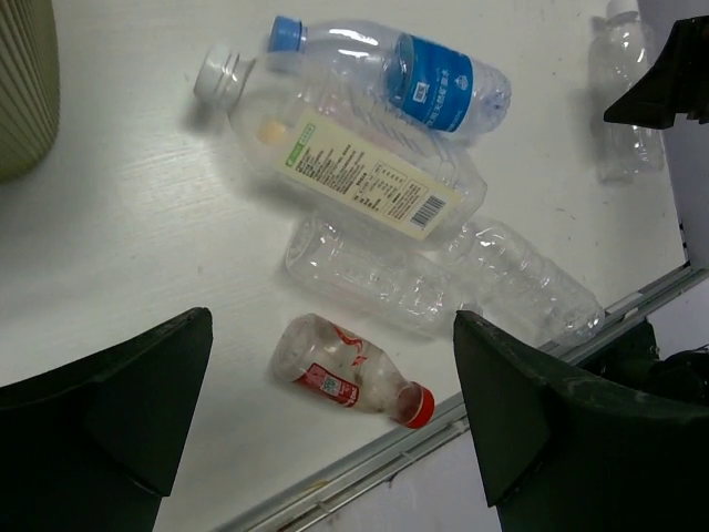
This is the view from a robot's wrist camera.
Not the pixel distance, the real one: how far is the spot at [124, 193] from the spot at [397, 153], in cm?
~20.2 cm
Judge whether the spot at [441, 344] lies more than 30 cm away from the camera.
Yes
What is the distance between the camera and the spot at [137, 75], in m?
~0.322 m
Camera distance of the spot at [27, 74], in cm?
~21.1 cm
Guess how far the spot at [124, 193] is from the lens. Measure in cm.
~31.9 cm
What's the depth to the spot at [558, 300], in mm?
~435 mm
